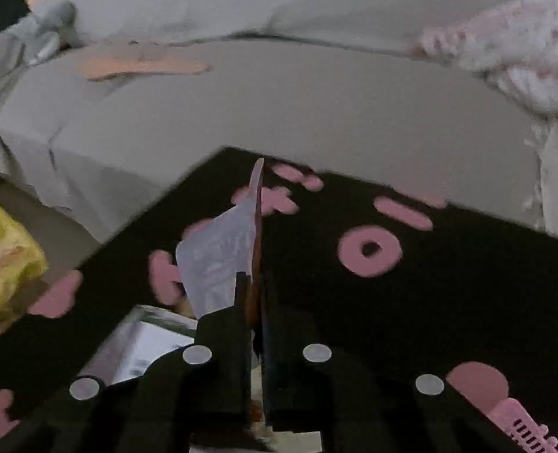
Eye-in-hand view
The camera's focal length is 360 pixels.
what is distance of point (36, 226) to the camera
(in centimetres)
111.5 cm
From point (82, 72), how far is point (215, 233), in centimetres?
111.5 cm
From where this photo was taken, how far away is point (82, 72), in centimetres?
95.3 cm
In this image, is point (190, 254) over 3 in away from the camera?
yep
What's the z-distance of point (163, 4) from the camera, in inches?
39.8 in
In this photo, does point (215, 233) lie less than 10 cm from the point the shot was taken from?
nope
